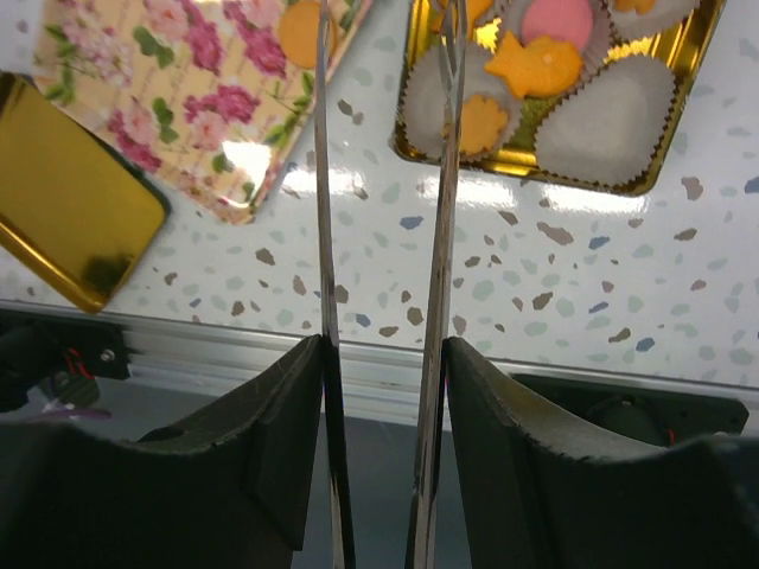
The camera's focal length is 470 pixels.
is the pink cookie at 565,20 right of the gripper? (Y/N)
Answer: Y
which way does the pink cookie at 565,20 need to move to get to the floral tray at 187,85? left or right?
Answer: left
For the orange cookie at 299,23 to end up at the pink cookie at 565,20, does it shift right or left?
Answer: right
